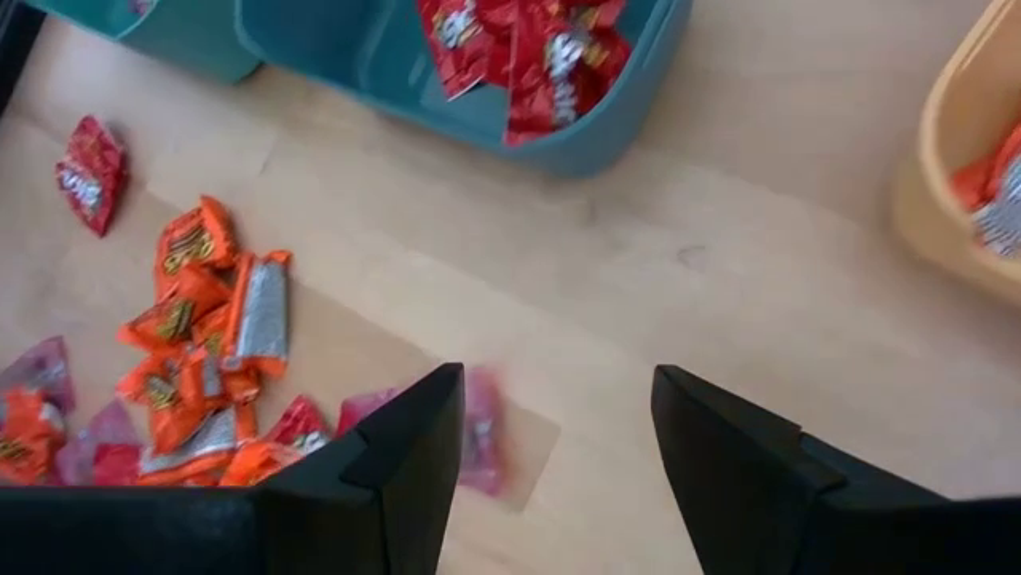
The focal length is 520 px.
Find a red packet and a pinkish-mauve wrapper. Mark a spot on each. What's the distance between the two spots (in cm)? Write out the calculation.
Red packet: at (93, 165), depth: about 37.4 cm
Pinkish-mauve wrapper: at (107, 430), depth: about 35.0 cm
Offset in the image plane: about 19.0 cm
Depth offset = 37.4 - 35.0 = 2.4 cm
Straight-line distance = sqrt(offset in the image plane^2 + depth offset^2) = sqrt(19.0^2 + 2.4^2) = 19.2 cm
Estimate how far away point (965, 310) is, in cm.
20.0
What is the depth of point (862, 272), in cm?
21.4
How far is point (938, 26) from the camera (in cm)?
21.7
